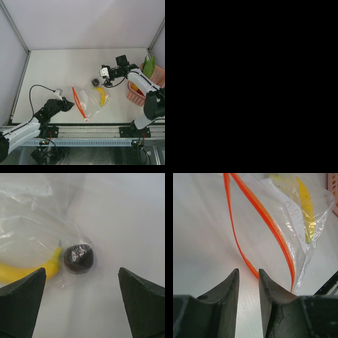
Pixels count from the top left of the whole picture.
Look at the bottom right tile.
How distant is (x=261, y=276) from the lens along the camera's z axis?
0.118 metres

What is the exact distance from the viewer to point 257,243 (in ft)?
0.755

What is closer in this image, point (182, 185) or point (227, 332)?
point (227, 332)

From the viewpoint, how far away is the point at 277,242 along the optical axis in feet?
0.852

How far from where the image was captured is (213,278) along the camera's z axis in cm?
17.6

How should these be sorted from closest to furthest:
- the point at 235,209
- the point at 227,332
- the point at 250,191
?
the point at 227,332, the point at 250,191, the point at 235,209

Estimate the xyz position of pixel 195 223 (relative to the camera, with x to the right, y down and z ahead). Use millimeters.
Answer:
(-80, -42, 173)

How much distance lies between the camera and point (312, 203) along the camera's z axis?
296 mm

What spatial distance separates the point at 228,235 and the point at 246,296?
0.312 ft

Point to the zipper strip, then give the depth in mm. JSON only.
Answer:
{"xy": [260, 211], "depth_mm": 131}

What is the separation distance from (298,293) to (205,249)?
0.656ft

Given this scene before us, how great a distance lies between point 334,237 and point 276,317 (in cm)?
44.1

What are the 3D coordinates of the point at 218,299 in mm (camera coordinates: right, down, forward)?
(-19, 23, 69)

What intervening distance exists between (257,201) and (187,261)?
0.355ft

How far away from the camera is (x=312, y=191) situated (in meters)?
0.298

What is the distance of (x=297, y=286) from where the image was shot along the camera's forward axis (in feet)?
0.890

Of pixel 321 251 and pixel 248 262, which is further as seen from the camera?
pixel 321 251

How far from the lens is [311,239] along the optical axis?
299 mm
